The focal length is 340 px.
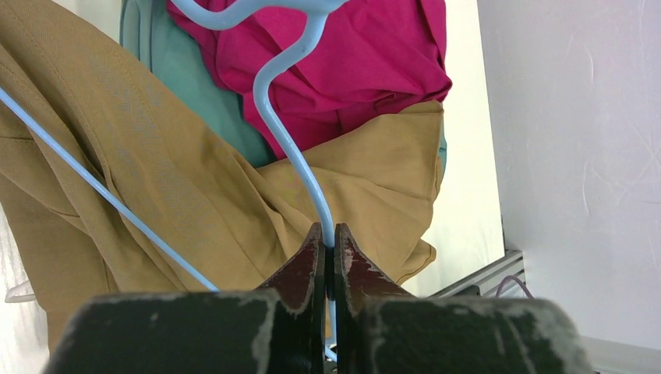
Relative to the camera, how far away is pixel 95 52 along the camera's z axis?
197 millimetres

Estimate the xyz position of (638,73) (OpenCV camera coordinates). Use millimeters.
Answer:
(519, -197, 572)

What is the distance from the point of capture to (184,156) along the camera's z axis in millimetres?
245

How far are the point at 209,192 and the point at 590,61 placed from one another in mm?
719

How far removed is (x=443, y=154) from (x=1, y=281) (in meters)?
0.443

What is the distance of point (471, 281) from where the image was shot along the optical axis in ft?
2.062

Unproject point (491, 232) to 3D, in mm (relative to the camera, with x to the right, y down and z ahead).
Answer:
(317, 90, 683)

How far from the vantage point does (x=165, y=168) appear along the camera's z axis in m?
0.226

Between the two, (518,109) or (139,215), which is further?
(518,109)

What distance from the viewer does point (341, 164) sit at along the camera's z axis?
32.1 centimetres

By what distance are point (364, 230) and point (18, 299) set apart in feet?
0.895

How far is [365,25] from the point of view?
0.351 m

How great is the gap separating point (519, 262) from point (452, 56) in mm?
477

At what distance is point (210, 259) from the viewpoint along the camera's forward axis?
0.242 meters

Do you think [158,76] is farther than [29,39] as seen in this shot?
Yes

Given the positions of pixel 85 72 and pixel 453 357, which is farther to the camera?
pixel 85 72

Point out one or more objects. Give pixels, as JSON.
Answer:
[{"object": "hanger", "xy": [295, 160]}]

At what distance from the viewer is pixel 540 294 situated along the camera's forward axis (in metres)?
0.746
